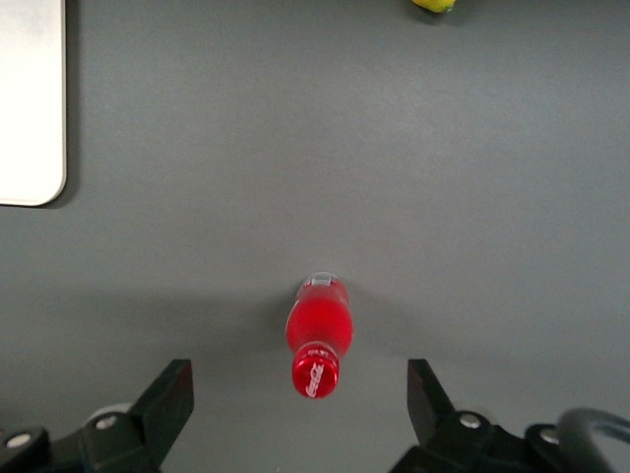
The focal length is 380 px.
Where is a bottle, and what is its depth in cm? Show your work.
Position in the image: (320, 319)
Endpoints: (287, 340), (353, 330)
Apparent span = sqrt((353 - 287)^2 + (340 - 330)^2) = 67 px
Physical span: about 5.0 cm
Distance from the camera = focal length * physical span / apparent span = 380 * 5.0 / 67 = 28.4 cm
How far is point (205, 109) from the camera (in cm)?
38.0
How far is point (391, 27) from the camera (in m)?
0.373
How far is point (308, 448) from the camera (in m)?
0.411
